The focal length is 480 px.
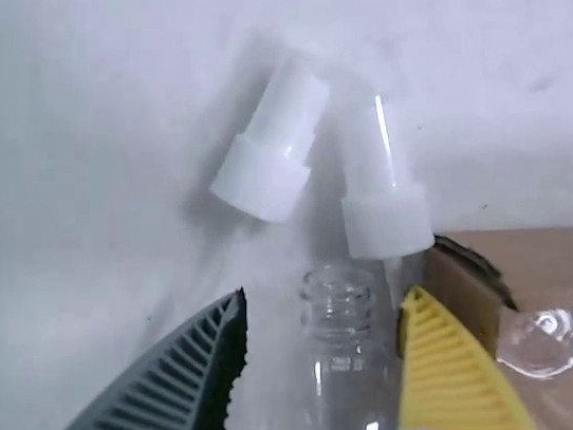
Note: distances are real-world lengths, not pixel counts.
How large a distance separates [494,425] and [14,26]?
0.16m

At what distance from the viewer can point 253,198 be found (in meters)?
0.14

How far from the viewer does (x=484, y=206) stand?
156 millimetres

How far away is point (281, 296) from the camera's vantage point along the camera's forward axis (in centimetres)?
15.7

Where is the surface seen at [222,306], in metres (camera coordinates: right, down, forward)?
(-0.017, 0.024, 0.124)

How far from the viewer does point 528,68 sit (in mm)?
150

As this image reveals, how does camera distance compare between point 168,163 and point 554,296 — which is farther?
point 168,163

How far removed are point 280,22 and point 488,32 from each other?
0.06 metres

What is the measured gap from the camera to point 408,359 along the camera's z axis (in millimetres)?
102

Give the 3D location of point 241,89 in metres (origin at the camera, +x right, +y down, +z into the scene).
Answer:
(-0.014, -0.038, 0.145)

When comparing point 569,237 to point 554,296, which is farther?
point 569,237

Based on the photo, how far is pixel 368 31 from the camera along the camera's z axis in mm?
144

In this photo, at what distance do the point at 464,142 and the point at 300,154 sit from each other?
0.172ft

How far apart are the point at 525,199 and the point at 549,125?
0.02m

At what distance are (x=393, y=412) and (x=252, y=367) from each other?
2.00 inches

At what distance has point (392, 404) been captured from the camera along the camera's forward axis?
163mm

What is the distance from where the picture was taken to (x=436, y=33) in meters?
0.15

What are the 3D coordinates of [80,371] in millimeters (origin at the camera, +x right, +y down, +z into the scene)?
(-68, 52, 156)

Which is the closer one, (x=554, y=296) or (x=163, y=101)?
(x=554, y=296)

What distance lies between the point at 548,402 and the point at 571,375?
0.01m

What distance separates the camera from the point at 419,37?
0.14 metres
